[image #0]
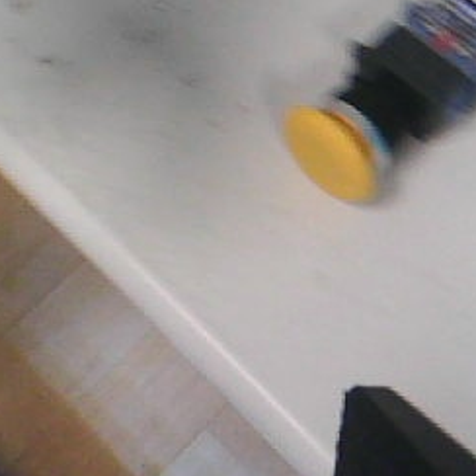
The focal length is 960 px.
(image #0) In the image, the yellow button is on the right.
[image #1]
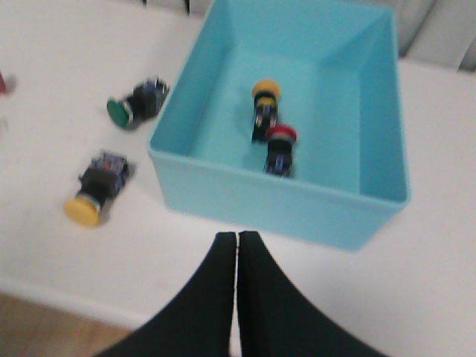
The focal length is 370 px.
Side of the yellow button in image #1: left.
